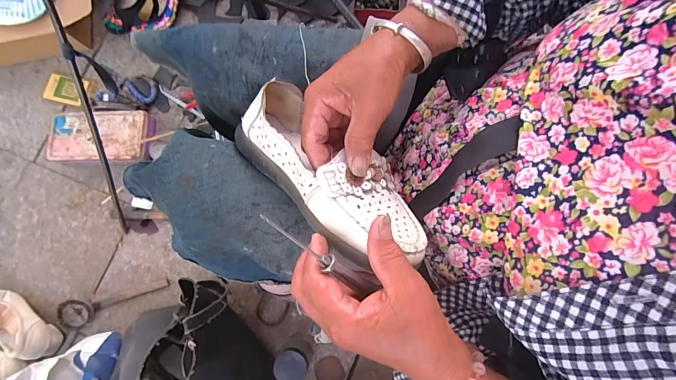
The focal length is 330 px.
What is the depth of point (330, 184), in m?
0.275
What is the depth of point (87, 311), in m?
0.729
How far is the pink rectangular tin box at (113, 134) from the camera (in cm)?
80.6
